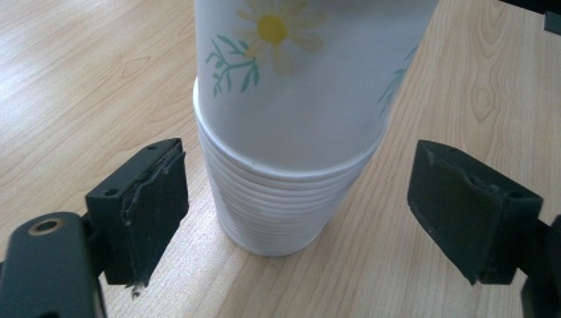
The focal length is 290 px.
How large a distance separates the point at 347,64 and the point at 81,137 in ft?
0.67

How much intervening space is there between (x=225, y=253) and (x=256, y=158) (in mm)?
99

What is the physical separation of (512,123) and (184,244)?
28.4 cm

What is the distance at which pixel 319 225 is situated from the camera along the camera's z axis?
14.4cm

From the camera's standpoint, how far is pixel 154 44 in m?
0.26

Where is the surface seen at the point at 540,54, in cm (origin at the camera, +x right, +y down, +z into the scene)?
(28.4, -11.4, 31.2)

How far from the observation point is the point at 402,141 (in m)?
0.23

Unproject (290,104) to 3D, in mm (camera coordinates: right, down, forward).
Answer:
(3, -14, 74)

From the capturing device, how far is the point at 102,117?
210mm

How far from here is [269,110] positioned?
0.251 feet

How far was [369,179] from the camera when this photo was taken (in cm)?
20.5

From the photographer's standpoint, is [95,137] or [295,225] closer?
[295,225]

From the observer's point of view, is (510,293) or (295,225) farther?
(510,293)

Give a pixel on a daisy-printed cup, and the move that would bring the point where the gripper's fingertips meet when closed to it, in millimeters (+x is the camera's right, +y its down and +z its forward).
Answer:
[311,73], offset (-2, -27, -47)

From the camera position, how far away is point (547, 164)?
0.750ft

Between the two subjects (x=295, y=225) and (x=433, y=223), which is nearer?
(x=433, y=223)

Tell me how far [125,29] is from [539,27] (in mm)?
462

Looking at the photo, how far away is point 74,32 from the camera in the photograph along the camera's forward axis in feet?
0.84
